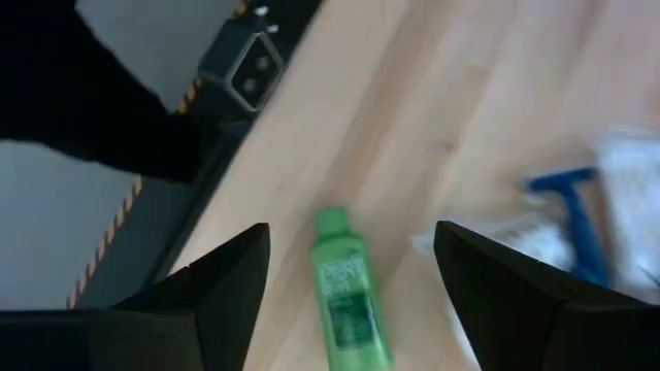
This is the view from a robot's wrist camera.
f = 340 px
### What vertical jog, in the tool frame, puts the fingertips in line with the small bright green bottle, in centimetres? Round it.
down by 8

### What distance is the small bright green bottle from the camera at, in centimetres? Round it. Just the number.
19

